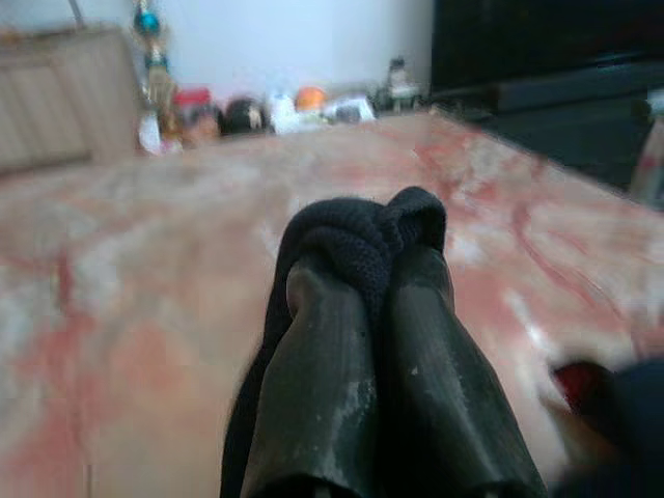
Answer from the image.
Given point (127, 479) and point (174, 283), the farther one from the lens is point (174, 283).
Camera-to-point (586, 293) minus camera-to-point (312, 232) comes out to 179mm.
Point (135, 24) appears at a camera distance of 1128mm.
